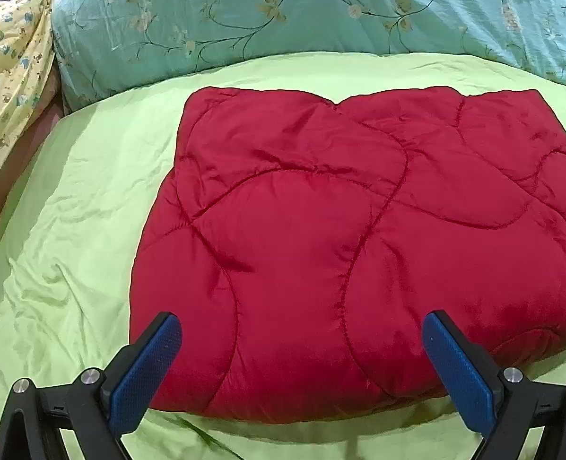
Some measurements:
Query: between the point at <102, 248> and the point at <465, 209> which is further from camera
Result: the point at <102, 248>
Query: For my depth test, please say which of the point at <388, 376> and the point at <447, 349> is the farther object.
Result: It would be the point at <388, 376>.
Query: How much distance separates the camera from the point at <367, 448>?
Result: That's 16.5 centimetres.
Query: Checking: how far is the point at <288, 439> from my camera right now?
Result: I'd say 17.6 centimetres.
